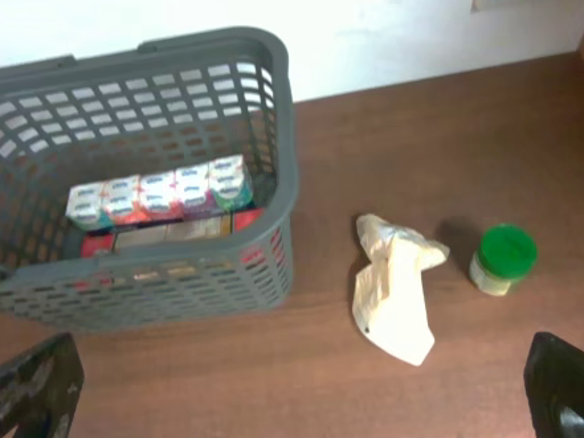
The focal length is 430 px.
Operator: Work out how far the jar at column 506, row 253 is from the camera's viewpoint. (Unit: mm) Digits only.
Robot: 523
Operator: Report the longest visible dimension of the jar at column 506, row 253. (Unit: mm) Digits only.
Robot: 97
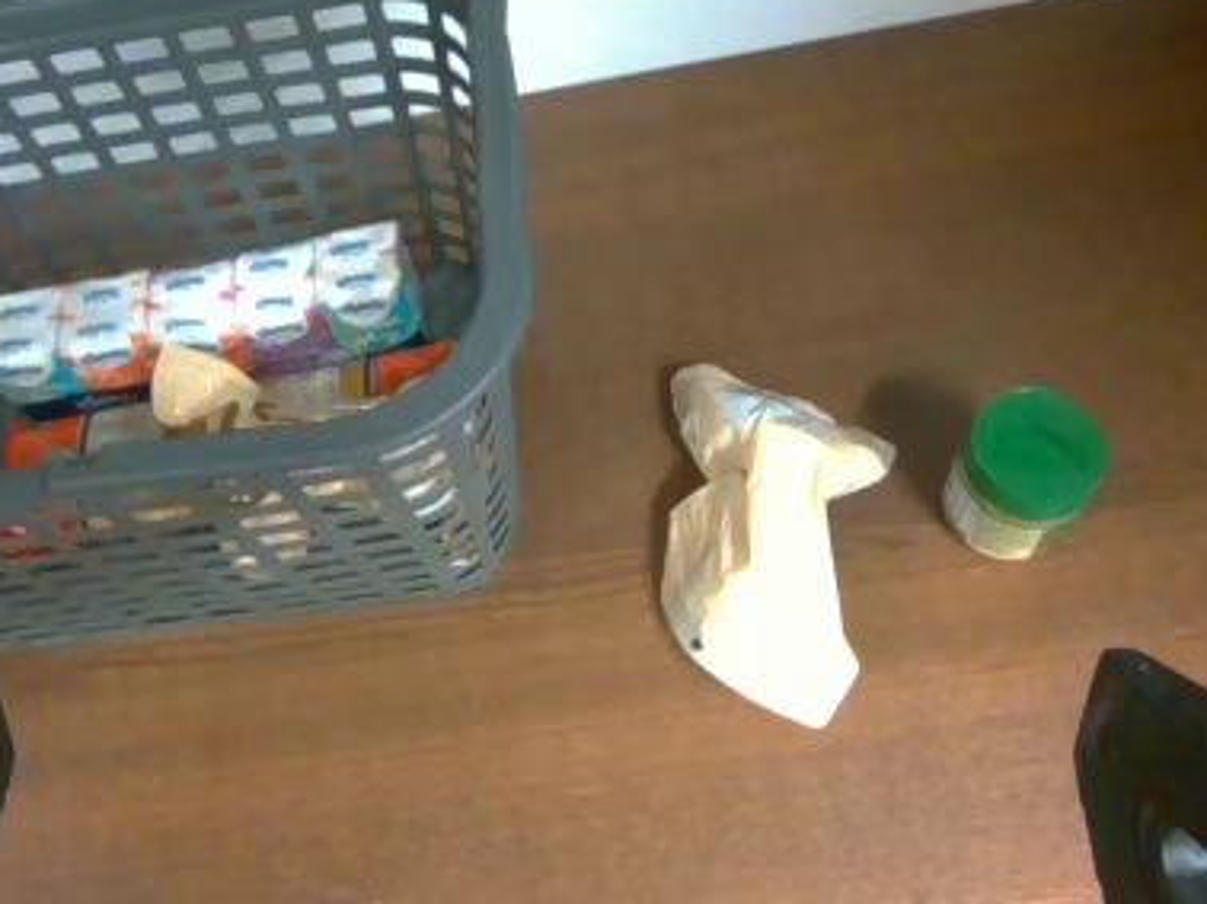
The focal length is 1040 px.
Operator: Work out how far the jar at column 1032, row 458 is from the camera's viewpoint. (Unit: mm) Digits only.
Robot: 524
